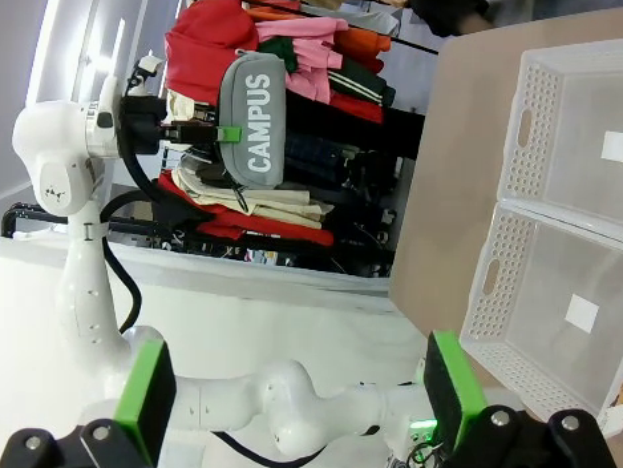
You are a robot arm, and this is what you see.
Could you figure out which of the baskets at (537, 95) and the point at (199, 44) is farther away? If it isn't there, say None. point at (199, 44)
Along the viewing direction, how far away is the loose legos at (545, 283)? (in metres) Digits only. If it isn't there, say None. None
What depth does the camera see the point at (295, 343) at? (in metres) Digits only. 2.06
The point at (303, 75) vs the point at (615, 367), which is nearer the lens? point at (615, 367)
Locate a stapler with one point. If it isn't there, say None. None
